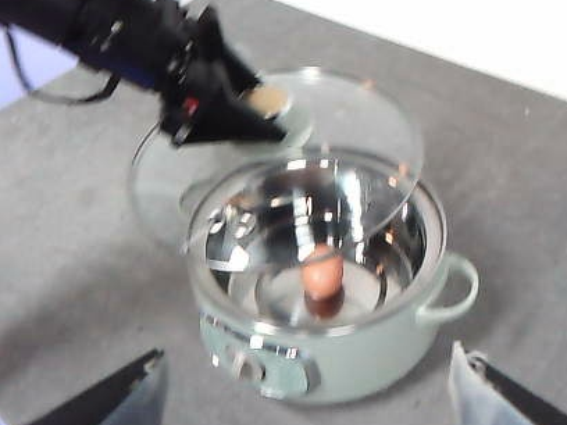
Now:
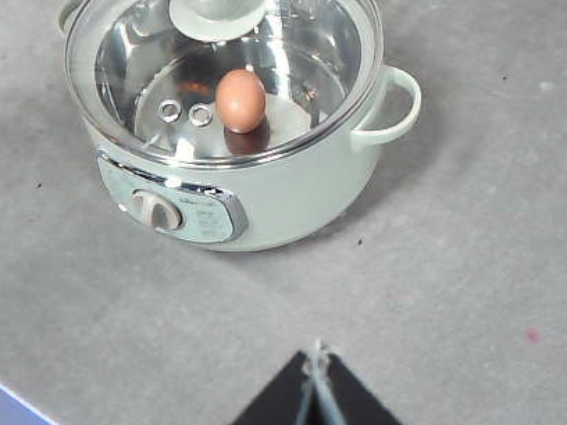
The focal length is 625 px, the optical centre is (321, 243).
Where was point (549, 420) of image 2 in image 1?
out of view
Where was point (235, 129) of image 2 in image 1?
[314, 297]
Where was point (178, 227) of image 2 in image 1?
[260, 381]
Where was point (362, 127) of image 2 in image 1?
[425, 306]
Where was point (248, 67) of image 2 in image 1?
[328, 240]
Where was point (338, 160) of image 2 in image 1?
[402, 334]
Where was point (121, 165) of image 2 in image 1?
[216, 322]
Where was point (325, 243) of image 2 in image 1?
[386, 403]
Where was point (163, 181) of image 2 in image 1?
[250, 339]
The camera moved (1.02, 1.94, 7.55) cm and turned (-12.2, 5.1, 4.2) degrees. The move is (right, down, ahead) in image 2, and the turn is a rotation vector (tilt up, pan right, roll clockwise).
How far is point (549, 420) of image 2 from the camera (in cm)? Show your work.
Same point in image 1: out of view, so can't triangulate
Estimated depth ≈ 46.0 cm
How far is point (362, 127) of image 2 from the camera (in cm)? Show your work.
Same point in image 1: (425, 306)
Lens distortion: small
Corrected for the turn = (425, 306) rotated by (12.2, -5.1, -4.2) degrees = (368, 167)
Disparity in y = 167 − 127 = 40 px
Pixels from centre = 167 − 243 = -76 px
Depth = (focal length × move down − pixels from centre × move ahead) ÷ disparity = (625 × 1.94 − (-76) × 7.55) ÷ 40 = (1212.5 − (-573.8)) ÷ 40 = 1786.3 ÷ 40 = 44.7 cm
